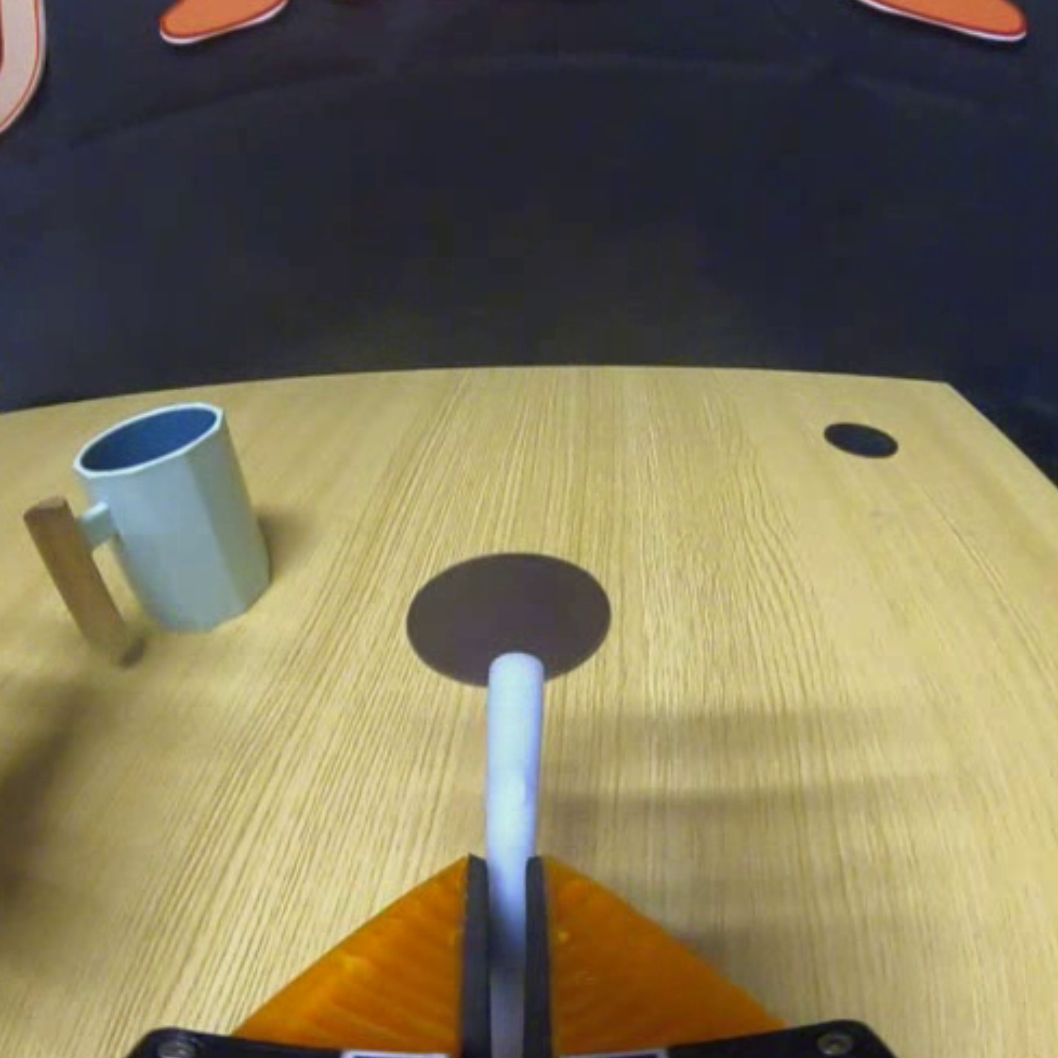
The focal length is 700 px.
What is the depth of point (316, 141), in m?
0.400
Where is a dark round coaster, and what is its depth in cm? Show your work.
Location: (509, 615)
Endpoints: (408, 631), (609, 604)
Size in pixels = √((609 - 408)² + (631 - 604)²) = 203 px
Real size ≈ 8.7 cm
Distance = focal length × real size / size in pixels = 700 × 8.7 / 203 = 30.0 cm
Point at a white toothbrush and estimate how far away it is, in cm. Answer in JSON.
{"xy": [516, 749], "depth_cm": 14.7}
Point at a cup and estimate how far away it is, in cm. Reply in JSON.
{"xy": [169, 518], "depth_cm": 26.9}
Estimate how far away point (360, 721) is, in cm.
25.3
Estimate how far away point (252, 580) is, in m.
0.315
